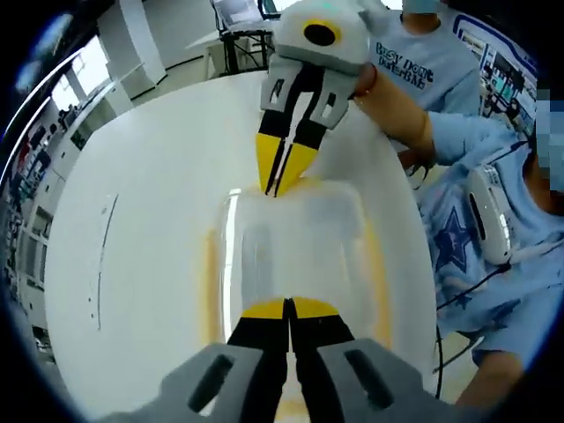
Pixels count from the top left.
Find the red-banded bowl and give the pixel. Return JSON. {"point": null}
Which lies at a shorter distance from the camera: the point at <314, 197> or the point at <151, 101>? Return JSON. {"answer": "point at <314, 197>"}
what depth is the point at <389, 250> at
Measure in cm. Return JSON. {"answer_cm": 20.9}
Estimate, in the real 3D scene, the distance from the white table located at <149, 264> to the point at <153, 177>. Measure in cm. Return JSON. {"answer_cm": 16.8}
